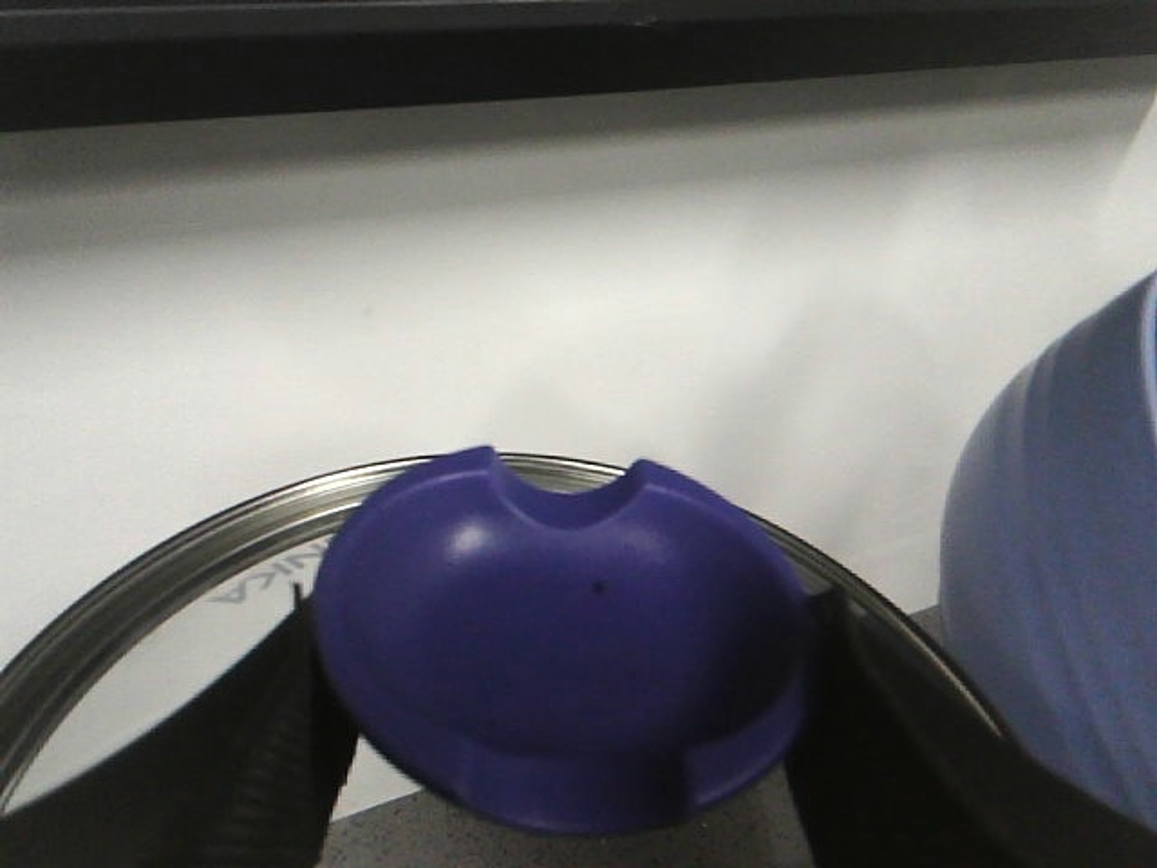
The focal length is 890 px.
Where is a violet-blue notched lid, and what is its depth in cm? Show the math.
Pixel: (581, 664)
Opposite edges: (316, 623), (804, 662)
Apparent size = √((804 − 316)² + (662 − 623)²) = 490 px
True size ≈ 5.6 cm
Depth = focal length × true size ÷ apparent size = 890 × 5.6 ÷ 490 = 10.2 cm
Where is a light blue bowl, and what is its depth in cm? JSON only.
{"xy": [1051, 519], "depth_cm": 16.7}
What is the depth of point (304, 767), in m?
0.09
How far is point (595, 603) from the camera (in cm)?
11.7
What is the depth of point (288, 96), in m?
0.19
